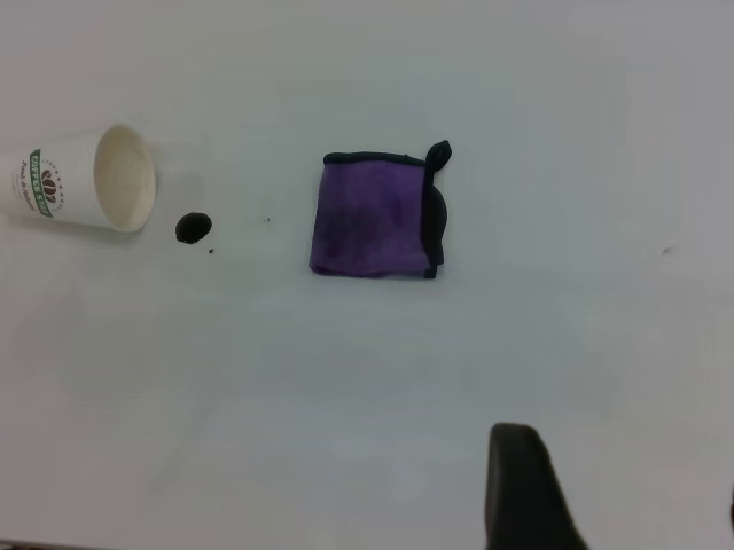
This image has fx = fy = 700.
check: width of the rag at pixel <375, 217> < 180 mm? Return a boolean.
true
how wide the stain at pixel <193, 227> is?
approximately 31 mm
Depth of the stain at pixel <193, 227> from the viewer?
approximately 610 mm
Estimate the distance that separates the cup at pixel <86, 178> and the stain at pixel <193, 227>.
approximately 95 mm
